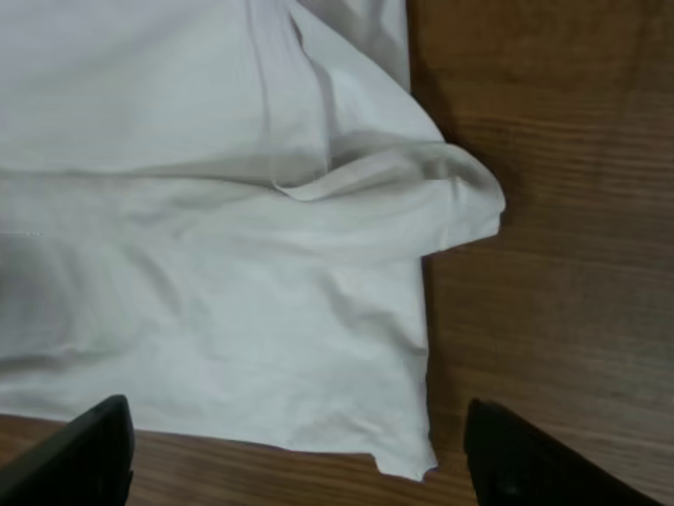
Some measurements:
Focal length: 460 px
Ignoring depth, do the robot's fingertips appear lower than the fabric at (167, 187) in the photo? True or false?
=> True
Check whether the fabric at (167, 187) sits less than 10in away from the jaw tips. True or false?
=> True
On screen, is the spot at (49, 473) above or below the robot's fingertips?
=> Below
